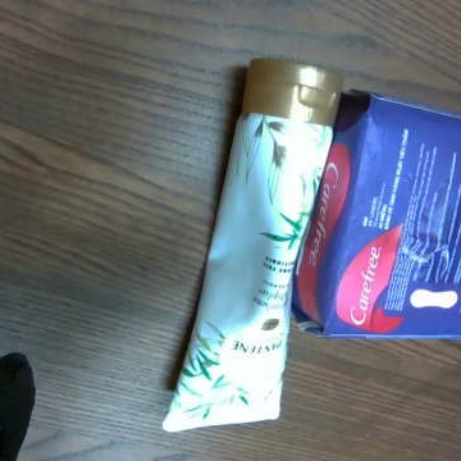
When the tube is moved to the packet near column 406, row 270, is the motion up or down in the image?
Answer: up
To come in line with the gripper, should the packet be moved right or left in this photo?
Answer: left
Which direction, right or left, would a robot push the tube to get it to the packet?
Answer: right
Would moving the gripper ahead by 4 cm leave its fingertips short of the tube? Yes or no?
Answer: Yes.
